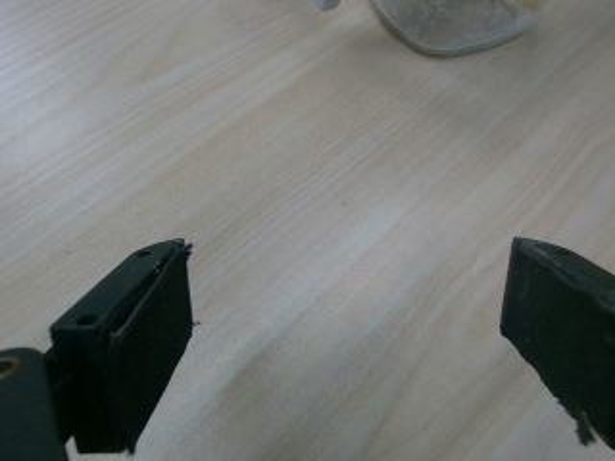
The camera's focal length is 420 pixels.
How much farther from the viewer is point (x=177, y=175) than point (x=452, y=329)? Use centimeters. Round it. 3
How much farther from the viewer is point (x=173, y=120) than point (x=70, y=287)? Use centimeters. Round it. 4
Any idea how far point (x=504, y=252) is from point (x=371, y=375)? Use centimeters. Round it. 6
